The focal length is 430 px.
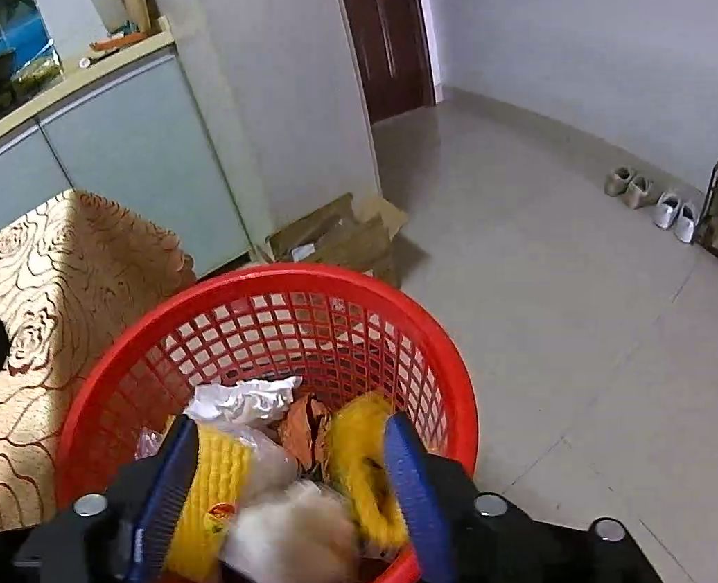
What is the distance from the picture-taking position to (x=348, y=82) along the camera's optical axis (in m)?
0.910

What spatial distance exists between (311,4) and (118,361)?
845 mm

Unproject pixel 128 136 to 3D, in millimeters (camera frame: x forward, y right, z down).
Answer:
(908, -560, -404)

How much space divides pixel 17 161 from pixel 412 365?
1.053 meters

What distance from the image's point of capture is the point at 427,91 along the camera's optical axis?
2.130 meters

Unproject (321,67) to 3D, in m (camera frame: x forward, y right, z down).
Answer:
(0.851, -0.067, -0.497)

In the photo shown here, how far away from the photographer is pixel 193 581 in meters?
0.172

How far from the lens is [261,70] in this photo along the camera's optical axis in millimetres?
780

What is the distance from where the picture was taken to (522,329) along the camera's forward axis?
102.4 cm

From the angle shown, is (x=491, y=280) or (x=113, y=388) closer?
(x=113, y=388)

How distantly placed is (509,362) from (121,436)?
2.984ft

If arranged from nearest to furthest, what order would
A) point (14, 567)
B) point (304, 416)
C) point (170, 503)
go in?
point (14, 567), point (170, 503), point (304, 416)

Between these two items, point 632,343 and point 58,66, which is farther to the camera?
point 58,66

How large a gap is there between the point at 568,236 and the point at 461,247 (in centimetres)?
36.9

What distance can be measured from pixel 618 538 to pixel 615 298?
119.1cm

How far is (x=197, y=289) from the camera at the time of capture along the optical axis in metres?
0.244

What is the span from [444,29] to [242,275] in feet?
7.115

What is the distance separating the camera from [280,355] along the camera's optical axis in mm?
279

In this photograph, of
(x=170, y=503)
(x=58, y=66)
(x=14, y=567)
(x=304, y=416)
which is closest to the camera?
(x=14, y=567)

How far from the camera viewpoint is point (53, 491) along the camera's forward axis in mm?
150

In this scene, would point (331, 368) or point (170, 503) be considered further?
point (331, 368)

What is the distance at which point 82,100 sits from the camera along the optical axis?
78.8 cm

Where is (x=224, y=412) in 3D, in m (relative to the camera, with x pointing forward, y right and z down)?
(0.252, -0.083, 0.076)
